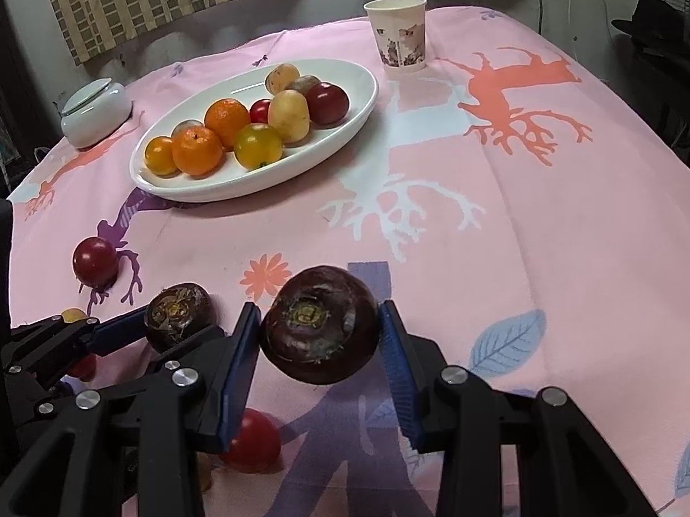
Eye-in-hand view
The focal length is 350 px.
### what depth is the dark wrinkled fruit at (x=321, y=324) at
approx. 0.108 m

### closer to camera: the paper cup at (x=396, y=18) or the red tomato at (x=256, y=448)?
the red tomato

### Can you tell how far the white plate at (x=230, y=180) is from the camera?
approx. 0.228 m

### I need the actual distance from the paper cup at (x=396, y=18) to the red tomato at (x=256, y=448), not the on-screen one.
approx. 0.384 m

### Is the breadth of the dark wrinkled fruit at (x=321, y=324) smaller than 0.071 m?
yes

